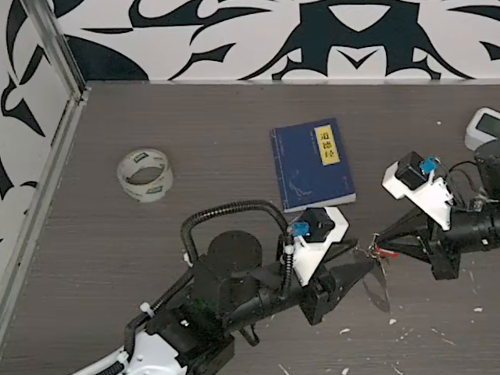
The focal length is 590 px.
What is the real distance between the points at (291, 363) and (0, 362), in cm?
43.5
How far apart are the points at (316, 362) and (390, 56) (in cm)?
62.7
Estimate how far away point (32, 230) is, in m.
1.07
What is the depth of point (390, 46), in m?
1.21
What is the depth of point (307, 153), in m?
1.11
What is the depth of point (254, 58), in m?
1.23
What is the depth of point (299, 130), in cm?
114.0
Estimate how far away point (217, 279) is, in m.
0.59
